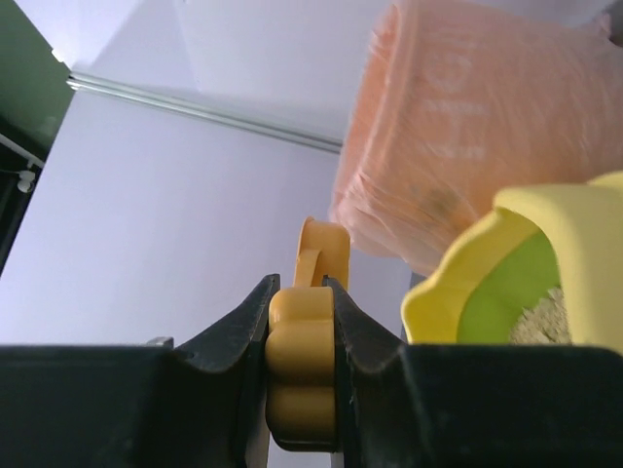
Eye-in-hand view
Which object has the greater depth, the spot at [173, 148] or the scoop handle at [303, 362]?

The spot at [173, 148].

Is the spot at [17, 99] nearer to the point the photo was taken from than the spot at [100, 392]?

No.

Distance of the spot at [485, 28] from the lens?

0.325 m.

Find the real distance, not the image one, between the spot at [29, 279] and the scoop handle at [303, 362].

1.012 m.

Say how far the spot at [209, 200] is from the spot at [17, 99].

1.855 m.

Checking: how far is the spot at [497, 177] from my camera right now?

0.313 m.

